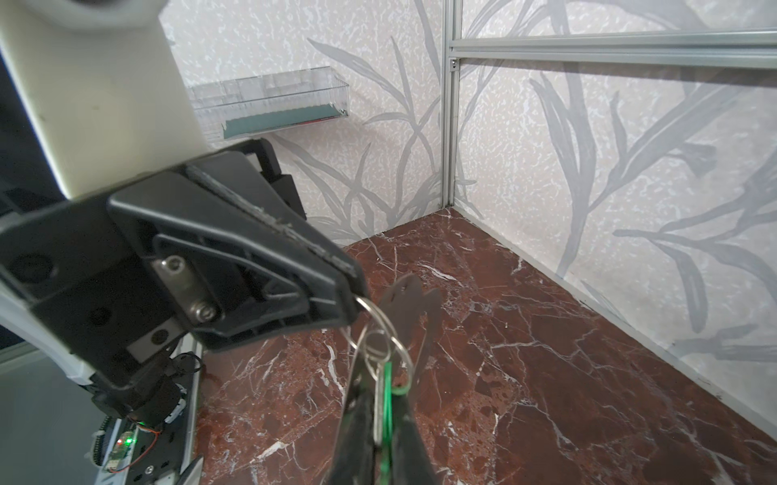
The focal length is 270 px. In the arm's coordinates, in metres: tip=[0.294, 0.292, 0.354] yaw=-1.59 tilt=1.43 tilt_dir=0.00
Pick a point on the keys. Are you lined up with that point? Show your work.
Keys: pixel (387, 396)
Going straight down, the gripper lands at: (375, 400)
Offset right in the image ≈ 0.005 m
Offset up in the image ≈ -0.005 m
Image right, in the arm's axes = (cos(yaw), sin(yaw)) = (cos(-1.59), sin(-1.59)) = (-0.019, -1.000)
Image up, in the arm's axes = (-sin(yaw), cos(yaw)) = (1.000, -0.019)
Move = offset right * image right + offset up * image up = 0.005 * (-0.019, -1.000) + (-0.005) * (1.000, -0.019) = (-0.005, -0.005) m
Target = tip + move = (0.294, 0.292) + (-0.005, -0.005) = (0.289, 0.287) m
Distance to move = sqrt((-0.005)^2 + (-0.005)^2) = 0.007 m
Lined up (within 0.02 m)? 0.007 < 0.02, so yes
